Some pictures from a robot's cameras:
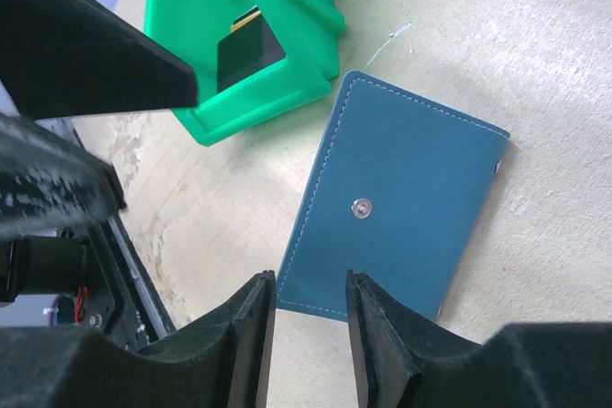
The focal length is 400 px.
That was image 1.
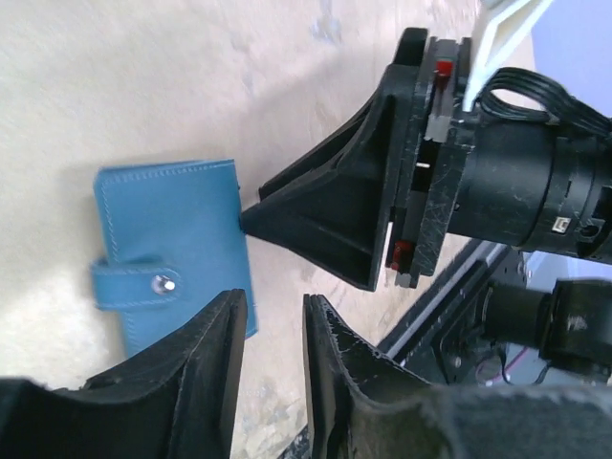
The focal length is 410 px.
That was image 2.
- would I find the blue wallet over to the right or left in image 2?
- Left
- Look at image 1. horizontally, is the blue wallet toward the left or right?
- Right
